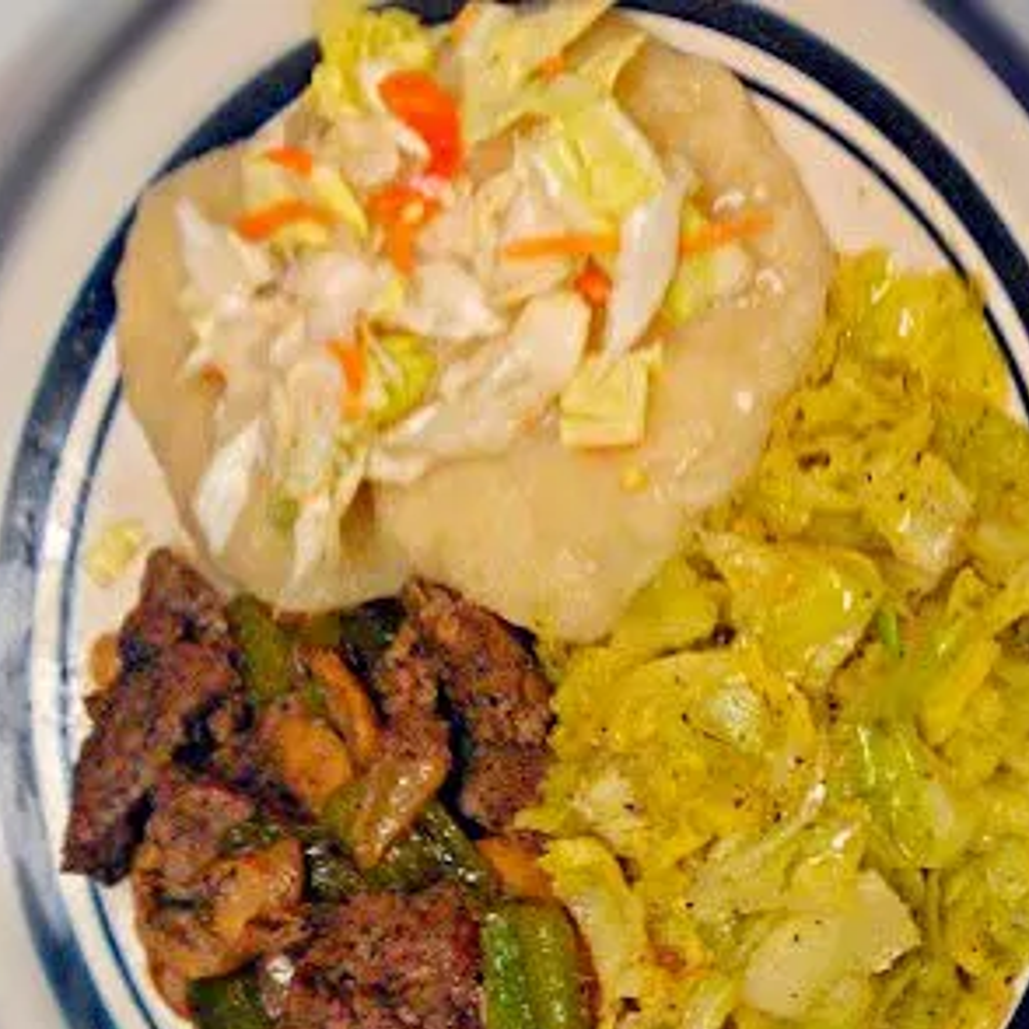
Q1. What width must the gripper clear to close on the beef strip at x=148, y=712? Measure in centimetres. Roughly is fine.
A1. Looks like 2 cm.

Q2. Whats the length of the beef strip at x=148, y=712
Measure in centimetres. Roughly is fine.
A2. Roughly 6 cm at its longest.

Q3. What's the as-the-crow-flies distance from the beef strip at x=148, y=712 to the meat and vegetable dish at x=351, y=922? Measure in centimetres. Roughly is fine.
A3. I'd say 5 cm.

